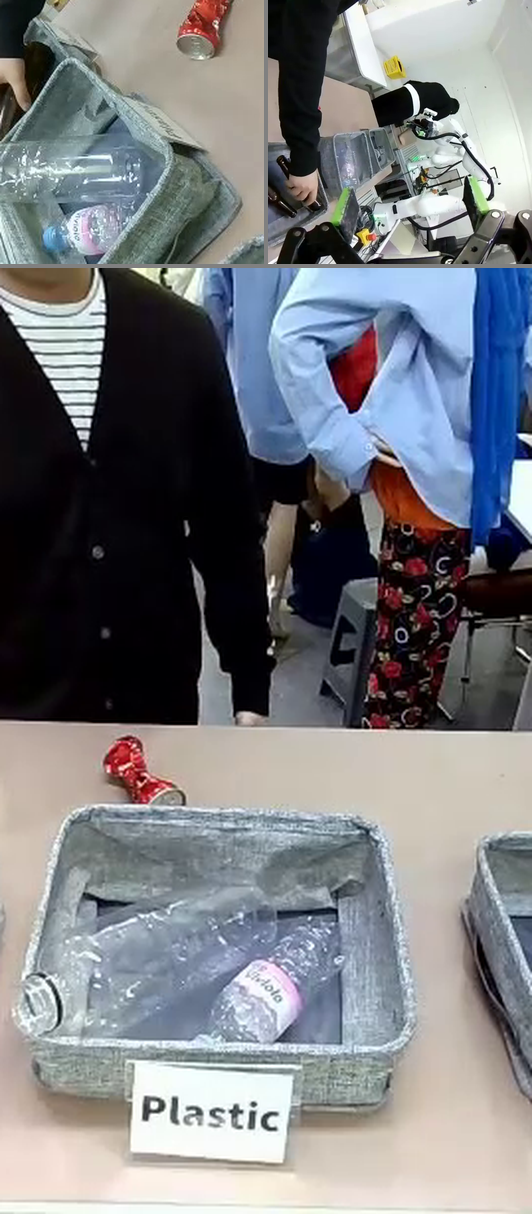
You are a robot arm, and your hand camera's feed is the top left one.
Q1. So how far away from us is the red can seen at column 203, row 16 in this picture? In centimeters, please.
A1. 61.0 centimeters.

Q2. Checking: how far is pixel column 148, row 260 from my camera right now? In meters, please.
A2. 0.438 meters.

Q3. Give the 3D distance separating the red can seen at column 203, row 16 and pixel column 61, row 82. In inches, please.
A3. 8.4 inches.

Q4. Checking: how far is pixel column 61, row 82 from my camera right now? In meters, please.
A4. 0.624 meters.

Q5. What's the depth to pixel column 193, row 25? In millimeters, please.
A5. 601 millimeters.

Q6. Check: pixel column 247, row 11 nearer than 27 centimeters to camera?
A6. No.

